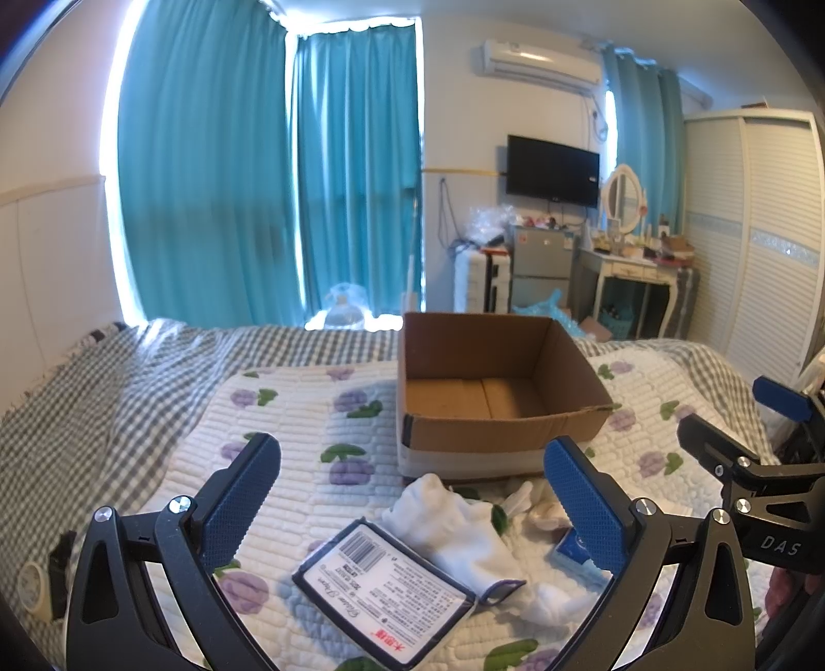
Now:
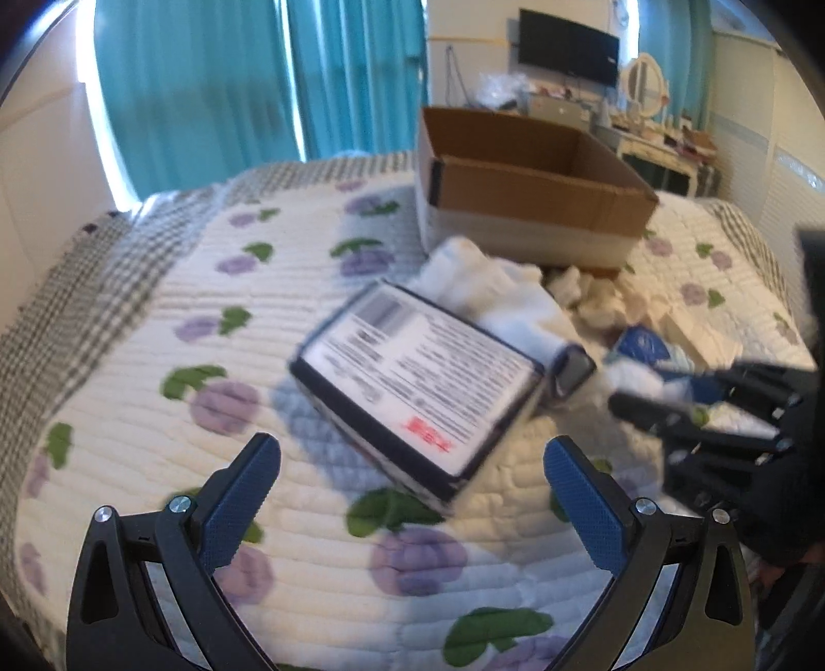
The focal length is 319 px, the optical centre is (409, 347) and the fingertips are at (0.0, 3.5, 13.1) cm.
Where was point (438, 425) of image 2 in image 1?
[395, 635]
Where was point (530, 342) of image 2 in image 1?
[469, 576]
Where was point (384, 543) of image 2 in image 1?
out of view
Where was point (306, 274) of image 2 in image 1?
[300, 476]
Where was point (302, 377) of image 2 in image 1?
[302, 588]
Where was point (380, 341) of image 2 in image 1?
[359, 574]
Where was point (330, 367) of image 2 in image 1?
[323, 588]
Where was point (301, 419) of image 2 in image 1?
[300, 606]
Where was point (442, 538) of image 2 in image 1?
out of view
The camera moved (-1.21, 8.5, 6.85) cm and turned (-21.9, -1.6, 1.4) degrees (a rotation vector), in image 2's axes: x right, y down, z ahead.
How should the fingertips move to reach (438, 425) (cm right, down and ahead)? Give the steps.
Match in image 1: (395, 635)
Lens distortion: too large to triangulate
Estimated depth ≈ 13.0 cm
Right of the camera = (x - centre x) × depth / focal length = (438 - 409) × 13.0 / 319 = 1.2 cm
Down from the camera = (y - centre y) × depth / focal length = (425 - 347) × 13.0 / 319 = 3.2 cm
Offset = (right, down, depth) - fingertips = (1.2, 3.2, 13.0) - (0.0, 3.5, 13.1) = (1.2, -0.3, -0.1) cm
Between the fingers? yes
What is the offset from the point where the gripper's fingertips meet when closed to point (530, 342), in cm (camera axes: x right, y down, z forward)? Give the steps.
Match in image 1: (469, 576)
Lens distortion: too large to triangulate
Estimated depth ≈ 15.7 cm
Right of the camera ≈ 6.3 cm
Down from the camera ≈ -0.3 cm
Offset = (right, down, depth) - fingertips = (6.3, -0.3, 15.7) - (0.0, 3.5, 13.1) = (6.3, -3.8, 2.6) cm
Between the fingers? no
